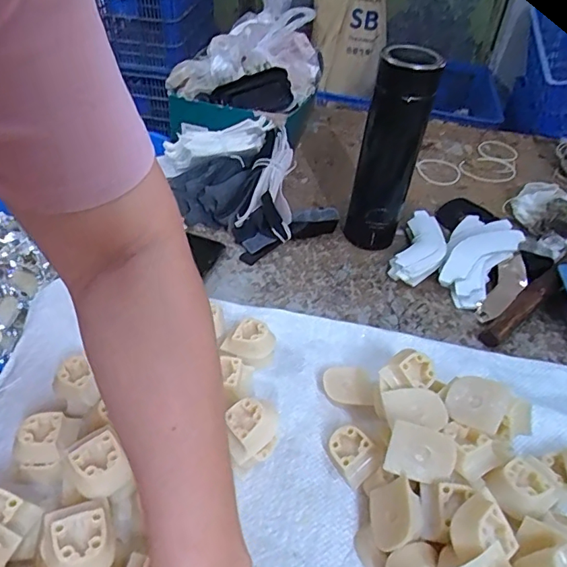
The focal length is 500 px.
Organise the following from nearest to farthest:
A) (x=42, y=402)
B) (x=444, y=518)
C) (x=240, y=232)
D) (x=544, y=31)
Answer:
(x=444, y=518)
(x=42, y=402)
(x=240, y=232)
(x=544, y=31)

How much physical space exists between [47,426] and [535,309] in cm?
50.2

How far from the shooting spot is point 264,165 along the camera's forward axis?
0.614 meters

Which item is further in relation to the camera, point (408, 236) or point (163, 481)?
point (408, 236)

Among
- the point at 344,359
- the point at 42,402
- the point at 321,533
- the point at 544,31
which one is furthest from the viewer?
the point at 544,31

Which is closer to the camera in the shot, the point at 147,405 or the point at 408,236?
the point at 147,405

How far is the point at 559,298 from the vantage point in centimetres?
56.7

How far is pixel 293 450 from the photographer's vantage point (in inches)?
16.37

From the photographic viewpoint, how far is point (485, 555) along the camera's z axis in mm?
304

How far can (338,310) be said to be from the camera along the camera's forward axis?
540 mm

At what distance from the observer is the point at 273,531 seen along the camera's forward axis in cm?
37.0

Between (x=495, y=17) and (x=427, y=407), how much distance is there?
87.19 inches

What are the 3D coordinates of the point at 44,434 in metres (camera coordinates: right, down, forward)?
(-0.179, 0.113, 0.376)

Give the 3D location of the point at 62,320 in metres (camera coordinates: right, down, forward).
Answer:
(-0.219, 0.037, 0.494)

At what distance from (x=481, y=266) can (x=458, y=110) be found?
6.388ft

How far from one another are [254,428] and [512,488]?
0.603 feet

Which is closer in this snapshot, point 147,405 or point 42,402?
point 147,405

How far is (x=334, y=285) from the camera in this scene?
0.574 meters

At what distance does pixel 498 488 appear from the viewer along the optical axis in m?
0.351

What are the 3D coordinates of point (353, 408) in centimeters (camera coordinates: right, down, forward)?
(6.2, 11.1, 44.3)

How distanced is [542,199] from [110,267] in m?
0.595

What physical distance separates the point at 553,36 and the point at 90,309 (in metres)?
2.001

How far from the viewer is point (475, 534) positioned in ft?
1.011
